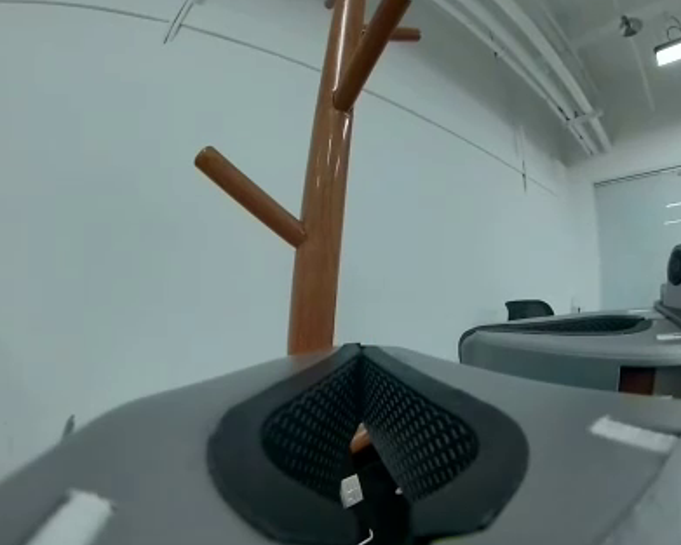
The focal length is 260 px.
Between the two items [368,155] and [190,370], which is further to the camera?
[368,155]

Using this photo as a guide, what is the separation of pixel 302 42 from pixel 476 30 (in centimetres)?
104.0

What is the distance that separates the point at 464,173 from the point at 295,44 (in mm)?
1162

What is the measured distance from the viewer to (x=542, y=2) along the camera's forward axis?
0.992m

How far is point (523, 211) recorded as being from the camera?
5.654 ft

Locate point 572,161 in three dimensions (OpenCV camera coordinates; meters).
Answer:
(2.830, -1.244, 2.308)

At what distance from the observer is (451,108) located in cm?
135.8

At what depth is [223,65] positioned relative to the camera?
2.536 ft

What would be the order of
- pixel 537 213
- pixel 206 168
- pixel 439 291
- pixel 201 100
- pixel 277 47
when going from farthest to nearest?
pixel 537 213
pixel 439 291
pixel 277 47
pixel 201 100
pixel 206 168

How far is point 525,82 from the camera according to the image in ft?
6.392

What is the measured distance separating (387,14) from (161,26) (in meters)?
1.179

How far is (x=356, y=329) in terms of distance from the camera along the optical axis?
1065mm

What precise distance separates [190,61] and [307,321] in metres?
1.105

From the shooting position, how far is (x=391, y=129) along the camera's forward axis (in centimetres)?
113.4

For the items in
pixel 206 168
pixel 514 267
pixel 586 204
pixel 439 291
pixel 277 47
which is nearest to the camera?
pixel 206 168

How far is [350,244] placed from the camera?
3.426ft

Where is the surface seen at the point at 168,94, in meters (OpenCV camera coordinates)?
(-0.624, -0.586, 0.702)

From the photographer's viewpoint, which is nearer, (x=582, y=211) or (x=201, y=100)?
(x=201, y=100)

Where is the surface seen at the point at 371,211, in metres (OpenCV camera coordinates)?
(0.132, -0.258, 1.087)

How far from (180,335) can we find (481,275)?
149.3 centimetres

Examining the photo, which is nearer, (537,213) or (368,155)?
(368,155)

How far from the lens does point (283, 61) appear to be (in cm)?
87.7

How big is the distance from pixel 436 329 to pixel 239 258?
961 mm
